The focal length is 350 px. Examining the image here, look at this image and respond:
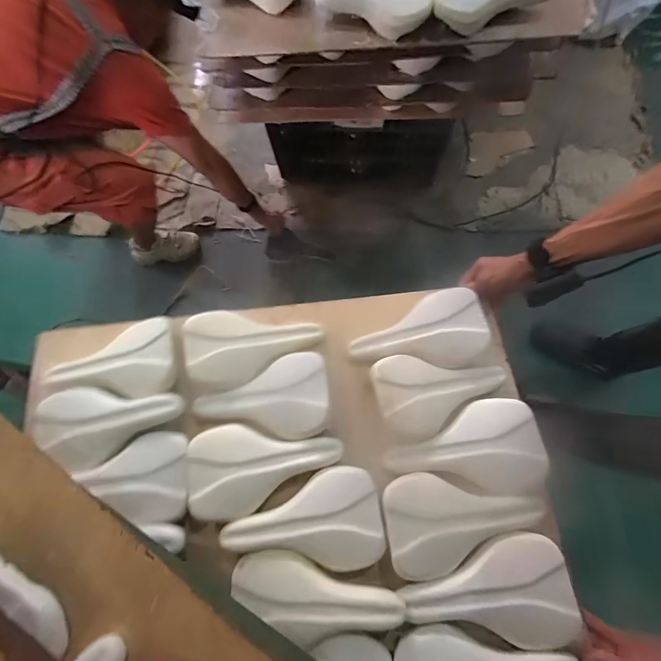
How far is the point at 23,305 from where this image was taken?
5.466 ft

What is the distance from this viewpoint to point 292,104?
0.92 meters

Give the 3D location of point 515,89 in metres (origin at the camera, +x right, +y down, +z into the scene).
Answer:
(0.443, -0.577, 0.849)

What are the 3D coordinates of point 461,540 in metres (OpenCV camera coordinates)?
(0.175, 0.281, 0.462)

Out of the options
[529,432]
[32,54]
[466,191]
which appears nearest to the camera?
[529,432]

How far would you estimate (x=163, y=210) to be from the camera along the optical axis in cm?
146.5

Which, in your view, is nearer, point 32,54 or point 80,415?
point 80,415

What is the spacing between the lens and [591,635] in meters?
0.48

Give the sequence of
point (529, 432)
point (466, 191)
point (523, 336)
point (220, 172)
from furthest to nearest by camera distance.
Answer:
point (466, 191)
point (523, 336)
point (220, 172)
point (529, 432)

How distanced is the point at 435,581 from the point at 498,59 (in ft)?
3.33

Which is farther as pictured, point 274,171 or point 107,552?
point 274,171

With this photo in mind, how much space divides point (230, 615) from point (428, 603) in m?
0.25

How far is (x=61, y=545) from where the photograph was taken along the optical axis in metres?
0.34

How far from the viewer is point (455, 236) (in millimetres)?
1352

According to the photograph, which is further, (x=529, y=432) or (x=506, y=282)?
(x=506, y=282)

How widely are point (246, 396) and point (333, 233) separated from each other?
1002 mm

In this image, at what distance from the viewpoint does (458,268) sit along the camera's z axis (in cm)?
139.0

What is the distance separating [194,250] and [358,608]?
132.0 cm

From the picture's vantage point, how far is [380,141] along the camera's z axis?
50.47 inches

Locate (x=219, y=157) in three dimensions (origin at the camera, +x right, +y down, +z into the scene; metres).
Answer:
(-0.330, -0.512, 1.042)

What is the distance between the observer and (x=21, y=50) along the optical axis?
71.6cm

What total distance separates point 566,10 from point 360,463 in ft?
3.05

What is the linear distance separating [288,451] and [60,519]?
0.869 feet
